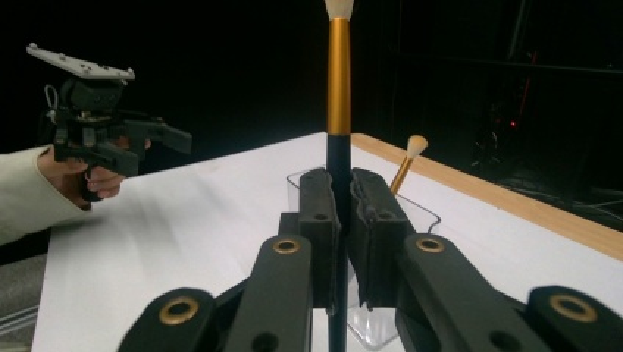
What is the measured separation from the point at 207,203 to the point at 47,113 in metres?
0.208

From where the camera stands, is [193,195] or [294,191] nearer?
[294,191]

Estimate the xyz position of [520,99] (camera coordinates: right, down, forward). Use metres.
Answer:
(1.202, -0.441, 1.816)

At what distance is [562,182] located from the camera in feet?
5.191

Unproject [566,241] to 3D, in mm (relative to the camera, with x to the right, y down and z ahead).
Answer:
(287, 74, 356)

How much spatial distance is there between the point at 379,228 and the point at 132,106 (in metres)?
1.116

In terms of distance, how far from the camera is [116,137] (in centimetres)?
37.3

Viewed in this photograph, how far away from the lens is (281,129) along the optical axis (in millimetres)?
1332

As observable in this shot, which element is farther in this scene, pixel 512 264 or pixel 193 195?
pixel 193 195

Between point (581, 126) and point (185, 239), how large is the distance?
5.809ft

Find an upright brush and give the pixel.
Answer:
[338, 88]

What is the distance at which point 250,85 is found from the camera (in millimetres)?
1194

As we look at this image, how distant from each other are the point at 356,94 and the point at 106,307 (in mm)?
1346

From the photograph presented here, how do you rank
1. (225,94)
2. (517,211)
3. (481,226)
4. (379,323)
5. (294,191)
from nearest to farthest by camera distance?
(379,323)
(294,191)
(481,226)
(517,211)
(225,94)

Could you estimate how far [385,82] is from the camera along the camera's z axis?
1517 millimetres

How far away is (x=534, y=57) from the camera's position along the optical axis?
1.719 metres

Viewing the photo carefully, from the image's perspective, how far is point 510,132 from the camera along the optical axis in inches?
73.79

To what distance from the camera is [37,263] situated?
1.198 metres
